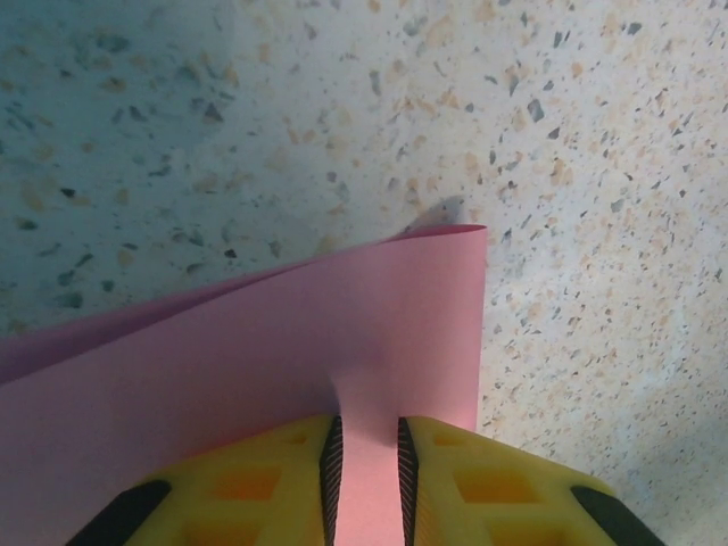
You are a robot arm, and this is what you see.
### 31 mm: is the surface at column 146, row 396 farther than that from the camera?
Yes

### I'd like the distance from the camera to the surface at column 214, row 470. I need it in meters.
0.067 m

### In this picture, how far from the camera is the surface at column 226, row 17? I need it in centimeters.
5.6 cm

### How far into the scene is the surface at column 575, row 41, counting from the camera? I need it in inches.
3.3 in

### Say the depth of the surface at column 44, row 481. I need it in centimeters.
6.8 cm

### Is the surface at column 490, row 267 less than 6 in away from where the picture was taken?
Yes

